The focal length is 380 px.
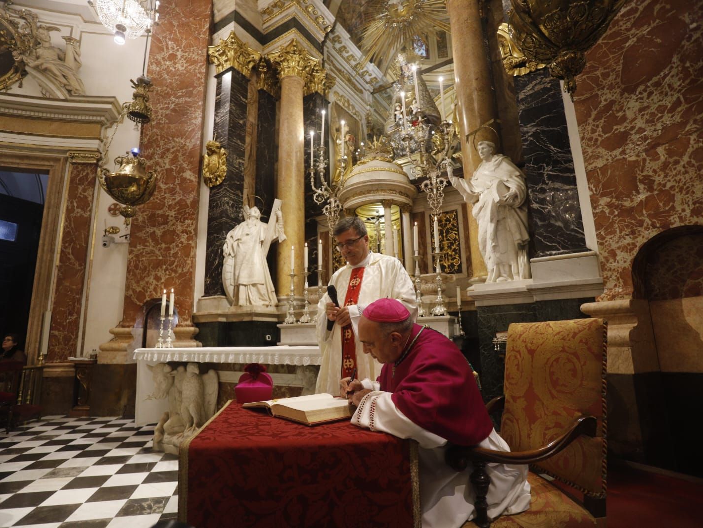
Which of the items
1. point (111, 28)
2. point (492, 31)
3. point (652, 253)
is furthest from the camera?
point (111, 28)

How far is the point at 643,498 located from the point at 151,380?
589 centimetres

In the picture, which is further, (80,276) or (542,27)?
(80,276)

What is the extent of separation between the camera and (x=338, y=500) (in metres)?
1.17

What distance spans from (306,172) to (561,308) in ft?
18.3

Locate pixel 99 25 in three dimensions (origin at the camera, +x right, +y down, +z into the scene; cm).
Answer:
(-582, -551, 858)

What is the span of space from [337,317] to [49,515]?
268cm

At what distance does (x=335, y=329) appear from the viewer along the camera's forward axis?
2.79m

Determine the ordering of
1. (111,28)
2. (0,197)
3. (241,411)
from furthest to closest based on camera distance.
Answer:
(0,197) > (111,28) > (241,411)

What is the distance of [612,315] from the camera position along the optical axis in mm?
3134

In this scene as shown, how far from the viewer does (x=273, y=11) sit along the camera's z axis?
7858 mm

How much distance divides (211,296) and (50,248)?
4046 millimetres

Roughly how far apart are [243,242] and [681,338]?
5.75 meters

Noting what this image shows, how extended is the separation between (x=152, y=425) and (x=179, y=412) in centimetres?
169

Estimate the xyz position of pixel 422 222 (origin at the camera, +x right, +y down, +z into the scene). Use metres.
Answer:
(1.27, -0.75, 6.89)

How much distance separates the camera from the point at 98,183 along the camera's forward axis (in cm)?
799

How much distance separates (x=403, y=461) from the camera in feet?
4.03

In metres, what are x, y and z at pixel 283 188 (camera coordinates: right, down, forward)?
(-1.32, -1.44, 7.24)

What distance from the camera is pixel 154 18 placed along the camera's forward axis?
7.23 meters

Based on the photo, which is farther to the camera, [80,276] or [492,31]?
[80,276]

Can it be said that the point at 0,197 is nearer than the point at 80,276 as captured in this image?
No

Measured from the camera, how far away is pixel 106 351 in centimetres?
669

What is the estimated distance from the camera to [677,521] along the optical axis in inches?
83.0
